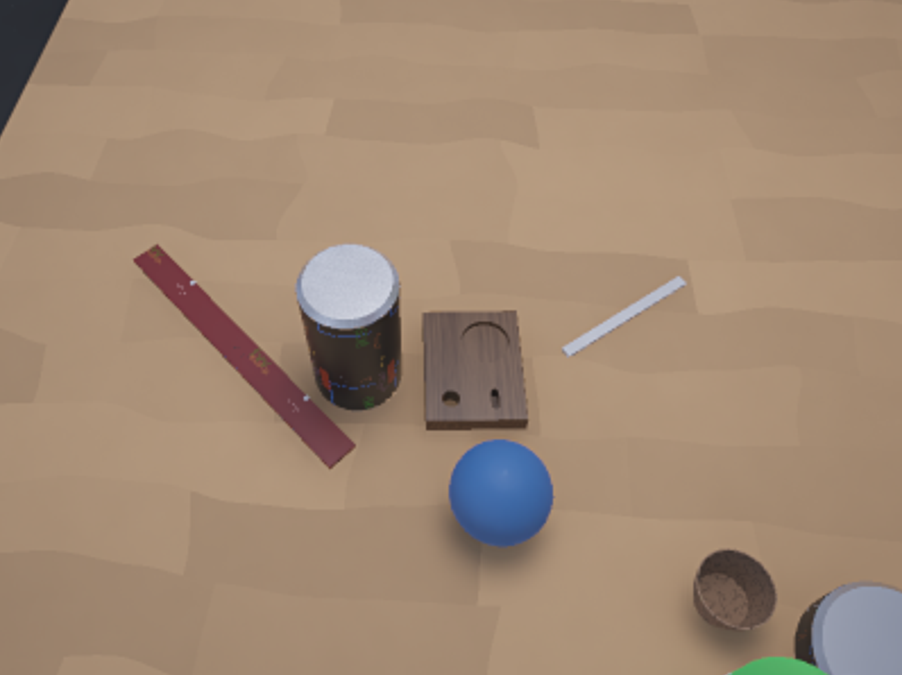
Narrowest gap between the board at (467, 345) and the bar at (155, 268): 5.2 cm
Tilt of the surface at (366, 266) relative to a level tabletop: 0°
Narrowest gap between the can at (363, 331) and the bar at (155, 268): 0.8 cm
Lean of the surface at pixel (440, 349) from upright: 90°
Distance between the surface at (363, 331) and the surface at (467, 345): 13.4 cm
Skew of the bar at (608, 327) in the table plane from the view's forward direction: 51°
